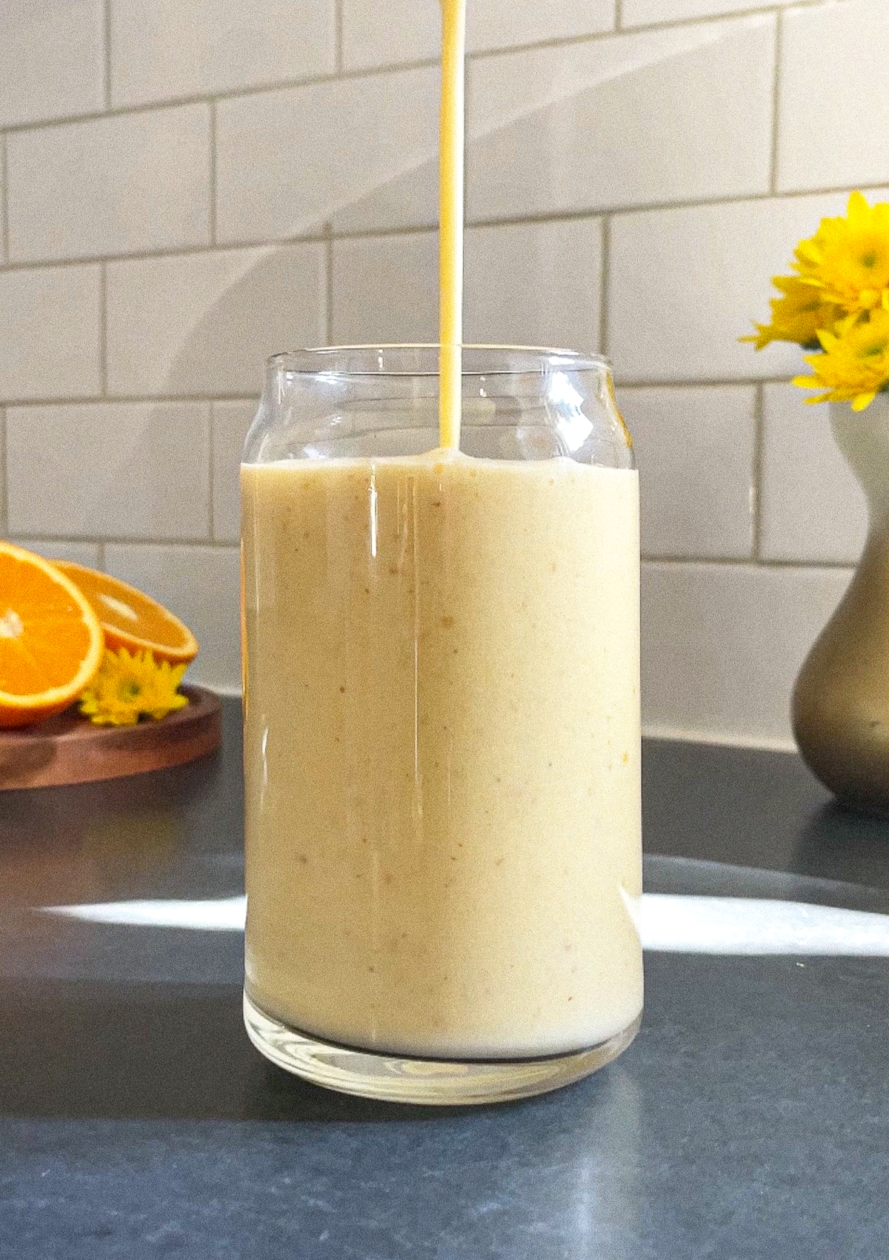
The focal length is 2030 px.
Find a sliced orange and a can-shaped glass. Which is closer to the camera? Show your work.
Sliced orange: pixel (132, 617), depth ~ 64.6 cm
Can-shaped glass: pixel (442, 723), depth ~ 34.7 cm
Depths: 34.7 < 64.6
Closer: can-shaped glass
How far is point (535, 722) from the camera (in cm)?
35.1
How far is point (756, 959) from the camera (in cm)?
41.9
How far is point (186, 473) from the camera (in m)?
0.724
